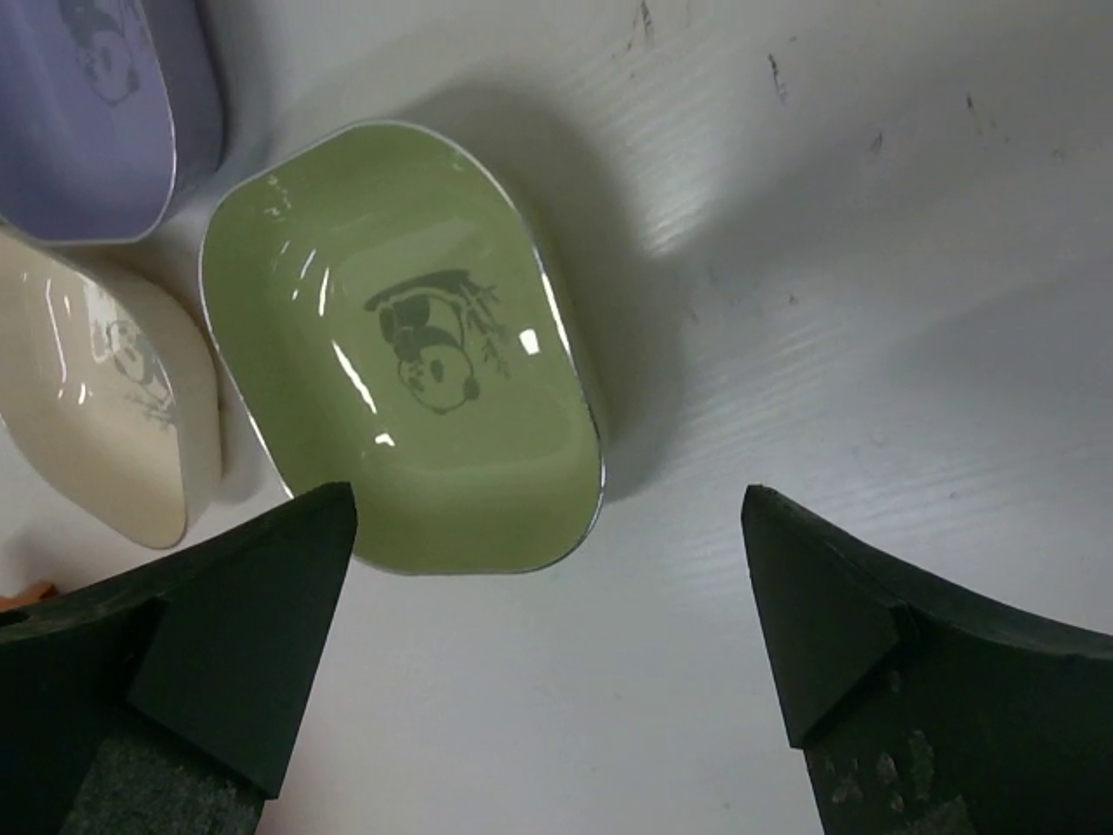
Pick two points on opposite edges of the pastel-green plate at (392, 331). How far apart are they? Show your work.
True size ≈ 14.4 cm
Edge pixels: (310, 148), (508, 572)
Apparent size = √((508 - 310)² + (572 - 148)²) = 468 px
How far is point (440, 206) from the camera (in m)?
0.217
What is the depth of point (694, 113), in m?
0.175
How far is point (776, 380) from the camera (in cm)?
19.4
